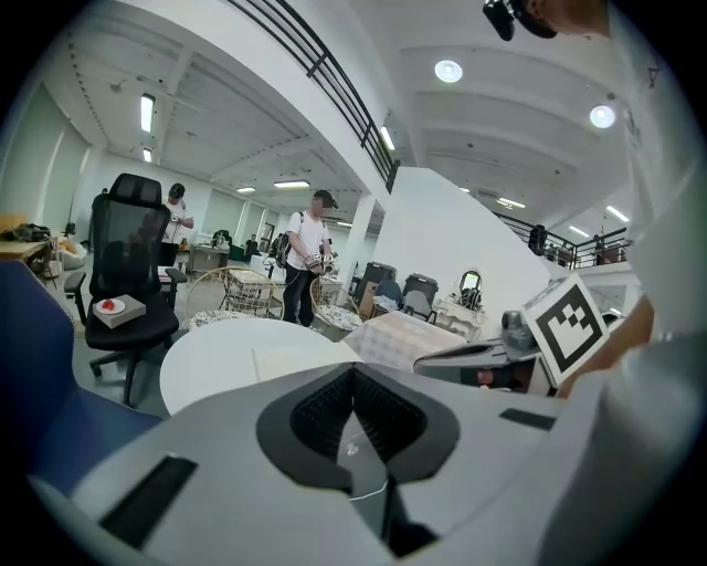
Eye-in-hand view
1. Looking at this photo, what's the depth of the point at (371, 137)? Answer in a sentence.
The camera sees the point at (371, 137) at a depth of 8.6 ft.
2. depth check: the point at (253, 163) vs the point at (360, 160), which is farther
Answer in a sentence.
Of the two, the point at (253, 163) and the point at (360, 160), the farther is the point at (253, 163).
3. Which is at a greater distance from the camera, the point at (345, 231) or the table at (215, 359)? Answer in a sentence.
In this photo, of the point at (345, 231) and the table at (215, 359), the more distant one is the point at (345, 231).
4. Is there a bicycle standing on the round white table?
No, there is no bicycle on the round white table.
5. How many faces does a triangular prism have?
Five faces
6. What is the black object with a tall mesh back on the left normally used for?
Sitting on
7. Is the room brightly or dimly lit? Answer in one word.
Brightly
